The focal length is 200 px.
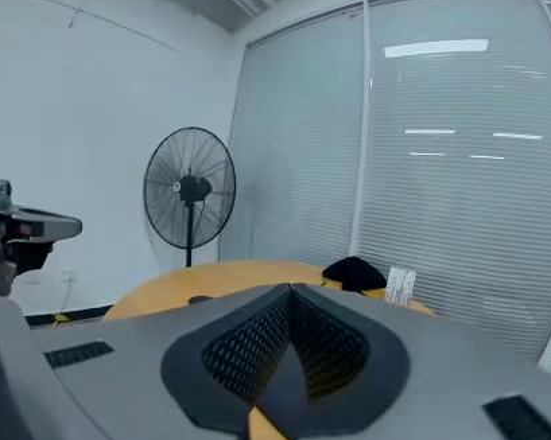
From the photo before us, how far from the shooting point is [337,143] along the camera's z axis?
96.6 centimetres

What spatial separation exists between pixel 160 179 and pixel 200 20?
4.576 feet

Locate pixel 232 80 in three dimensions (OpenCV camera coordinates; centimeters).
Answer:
(-37.9, -113.0, 141.8)

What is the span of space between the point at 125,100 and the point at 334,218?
4.906ft

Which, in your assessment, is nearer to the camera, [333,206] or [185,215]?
[333,206]

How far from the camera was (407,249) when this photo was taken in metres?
0.804

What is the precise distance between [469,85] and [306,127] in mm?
857

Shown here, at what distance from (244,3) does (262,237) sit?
6.138 ft

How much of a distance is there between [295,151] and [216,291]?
2.765 ft

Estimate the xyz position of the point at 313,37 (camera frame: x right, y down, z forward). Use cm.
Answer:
(22.2, -116.2, 96.9)

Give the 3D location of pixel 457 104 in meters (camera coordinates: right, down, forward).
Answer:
(0.778, -0.470, 0.583)

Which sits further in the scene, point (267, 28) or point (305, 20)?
point (267, 28)

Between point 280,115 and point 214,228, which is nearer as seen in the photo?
point 280,115

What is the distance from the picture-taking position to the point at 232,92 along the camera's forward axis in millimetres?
1420

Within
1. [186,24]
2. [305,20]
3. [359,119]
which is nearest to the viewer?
[359,119]

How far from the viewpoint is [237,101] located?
4.655ft

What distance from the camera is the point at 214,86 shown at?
144.2 centimetres

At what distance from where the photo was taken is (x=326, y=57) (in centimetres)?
93.8

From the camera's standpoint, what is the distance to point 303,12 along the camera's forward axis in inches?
38.18

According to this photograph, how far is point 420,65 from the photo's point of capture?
2.107 ft

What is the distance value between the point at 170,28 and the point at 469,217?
219.6 centimetres

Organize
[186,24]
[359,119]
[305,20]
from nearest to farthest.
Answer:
[359,119]
[305,20]
[186,24]

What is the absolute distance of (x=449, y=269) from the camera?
2.273 ft
